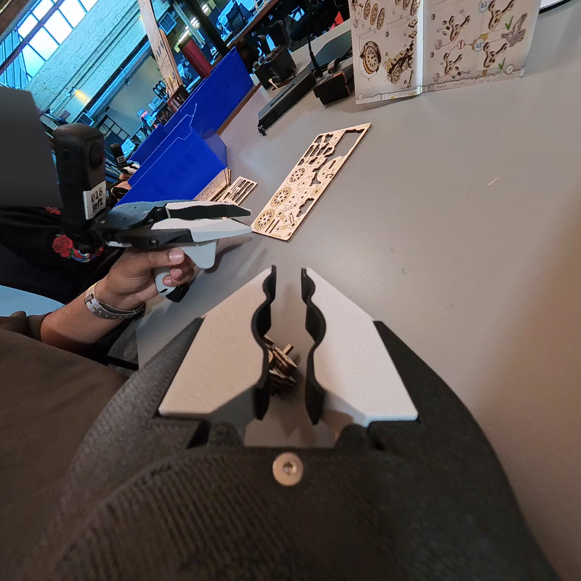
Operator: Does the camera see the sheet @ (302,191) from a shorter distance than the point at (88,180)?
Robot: no
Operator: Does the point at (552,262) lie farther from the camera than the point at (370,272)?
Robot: no
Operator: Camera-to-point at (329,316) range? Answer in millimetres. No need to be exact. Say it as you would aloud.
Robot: ninety-six millimetres
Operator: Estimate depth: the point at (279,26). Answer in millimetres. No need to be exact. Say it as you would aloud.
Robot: five hundred ninety millimetres
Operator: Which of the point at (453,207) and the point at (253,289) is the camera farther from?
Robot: the point at (453,207)
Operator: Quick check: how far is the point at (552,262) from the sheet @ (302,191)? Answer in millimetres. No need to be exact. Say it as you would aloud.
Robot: two hundred thirty-seven millimetres
